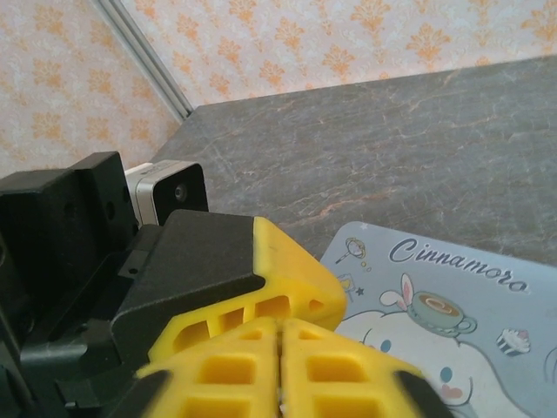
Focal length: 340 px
<question>What is the true 3D distance from the tabletop at pixel (392,148) to the point at (459,102)? Reply in plain English.</question>
<answer>That's roughly 10.8cm.</answer>
<question>Let me know whether the point at (452,245) is farther from the camera than 10cm. (Y/N)</question>
<answer>Y</answer>
<question>How far is the point at (310,344) from the point at (325,94)? Reply in plain English.</question>
<answer>56.6cm</answer>
<question>For this image, determine the depth of the tabletop at pixel (392,148). Reply in plain English.</question>
<answer>The depth is 42.8cm.</answer>
<question>closest to cam between the point at (129,233) and the point at (69,39)? Reply in plain English.</question>
<answer>The point at (129,233) is nearer.</answer>
<question>Let me know whether the point at (325,94) is farther from the camera than 100cm. (Y/N)</question>
<answer>N</answer>
